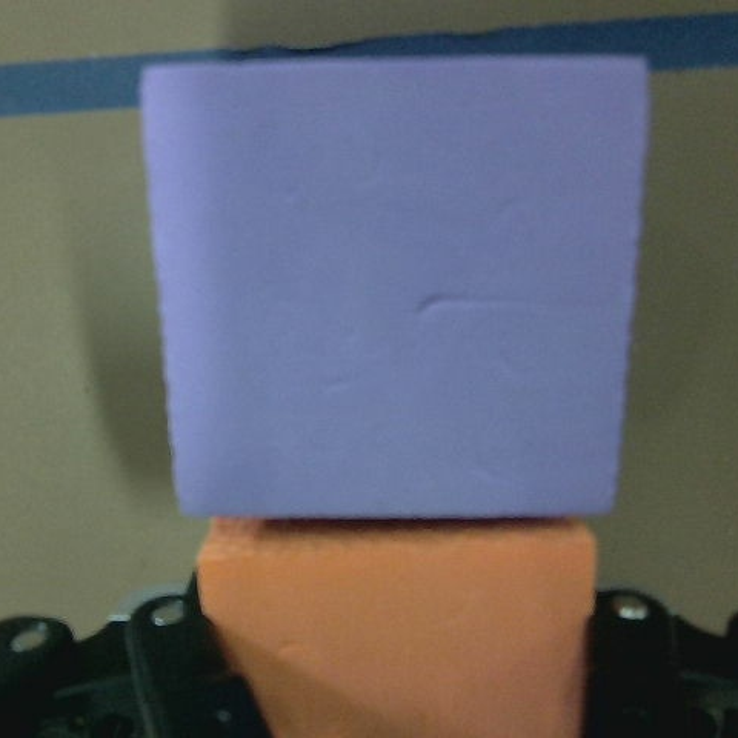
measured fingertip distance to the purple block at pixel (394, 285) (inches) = 3.3
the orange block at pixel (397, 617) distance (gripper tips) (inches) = 2.2
